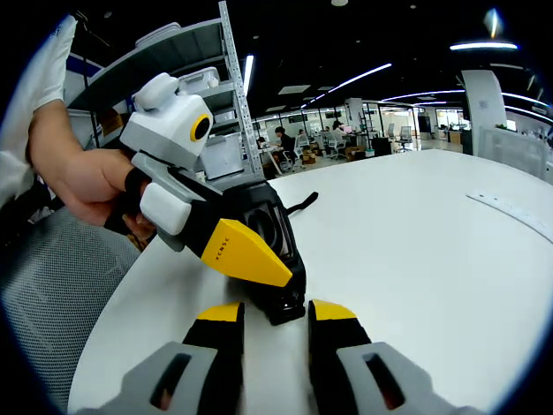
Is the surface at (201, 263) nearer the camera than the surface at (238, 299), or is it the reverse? surface at (238, 299)
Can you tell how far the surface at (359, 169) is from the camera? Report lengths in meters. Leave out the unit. 0.49
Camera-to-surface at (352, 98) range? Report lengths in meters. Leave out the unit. 4.75
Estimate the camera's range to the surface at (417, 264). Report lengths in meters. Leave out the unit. 0.12
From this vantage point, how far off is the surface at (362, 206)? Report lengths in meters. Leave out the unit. 0.26
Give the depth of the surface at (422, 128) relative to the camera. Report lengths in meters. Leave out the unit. 4.39
